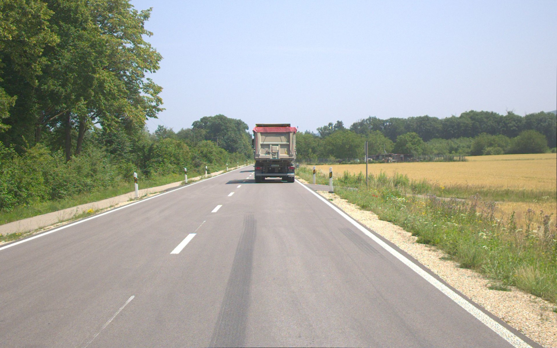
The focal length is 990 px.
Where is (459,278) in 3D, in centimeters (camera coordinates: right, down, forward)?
(242, 142, 1319)

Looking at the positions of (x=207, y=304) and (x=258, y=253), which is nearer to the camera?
(x=207, y=304)

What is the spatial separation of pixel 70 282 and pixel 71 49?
1650 inches

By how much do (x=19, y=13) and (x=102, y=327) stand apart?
36.2 metres

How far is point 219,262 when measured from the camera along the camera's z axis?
47.0ft

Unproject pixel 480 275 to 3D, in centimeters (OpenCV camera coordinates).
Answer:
(280, 143, 1366)

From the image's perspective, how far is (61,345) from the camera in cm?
817

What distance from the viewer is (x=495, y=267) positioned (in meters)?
13.5

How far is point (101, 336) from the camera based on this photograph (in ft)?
27.6

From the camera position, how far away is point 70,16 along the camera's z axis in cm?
5249

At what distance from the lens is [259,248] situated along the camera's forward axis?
16.6 m

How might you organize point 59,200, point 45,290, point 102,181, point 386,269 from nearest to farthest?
1. point 45,290
2. point 386,269
3. point 59,200
4. point 102,181

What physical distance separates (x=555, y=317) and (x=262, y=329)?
322 centimetres

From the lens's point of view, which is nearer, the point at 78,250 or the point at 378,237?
the point at 78,250

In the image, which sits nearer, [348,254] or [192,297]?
[192,297]

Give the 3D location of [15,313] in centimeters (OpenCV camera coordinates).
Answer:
(-264, 144, 1005)

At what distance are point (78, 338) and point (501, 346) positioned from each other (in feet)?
11.7

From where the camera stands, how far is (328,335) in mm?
8416

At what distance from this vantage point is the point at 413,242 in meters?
18.8

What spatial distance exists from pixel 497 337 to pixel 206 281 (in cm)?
454

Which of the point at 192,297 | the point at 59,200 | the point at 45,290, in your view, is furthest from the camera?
the point at 59,200

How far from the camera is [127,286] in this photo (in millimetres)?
11847

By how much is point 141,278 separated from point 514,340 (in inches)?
220
